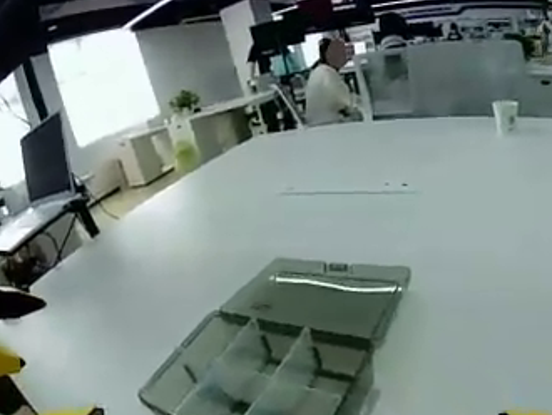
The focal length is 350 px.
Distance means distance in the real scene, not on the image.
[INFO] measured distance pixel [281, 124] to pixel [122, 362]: 4.275 metres
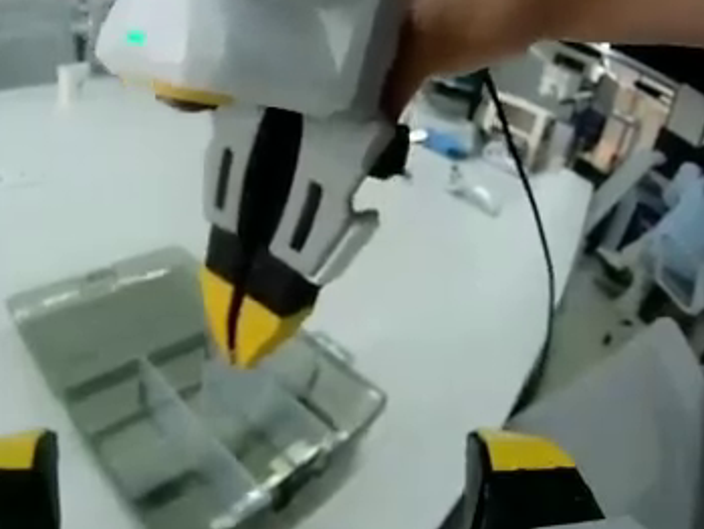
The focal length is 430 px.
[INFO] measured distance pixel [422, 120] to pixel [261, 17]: 1.384 metres
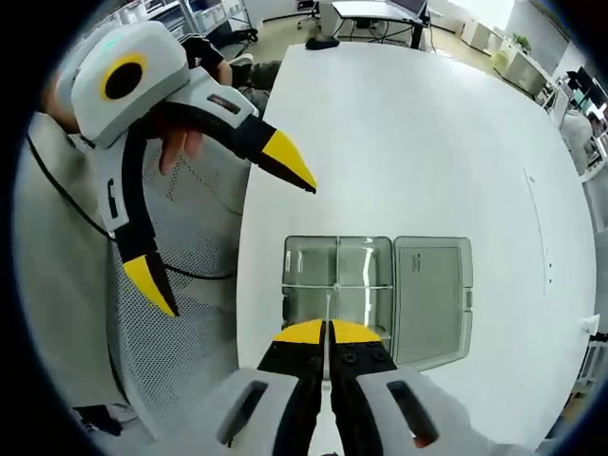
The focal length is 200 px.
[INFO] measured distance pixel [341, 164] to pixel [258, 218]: 0.145 metres
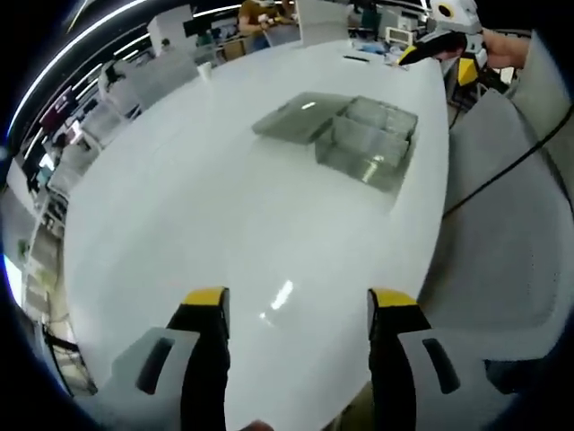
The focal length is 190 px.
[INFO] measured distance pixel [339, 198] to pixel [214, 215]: 0.162 metres
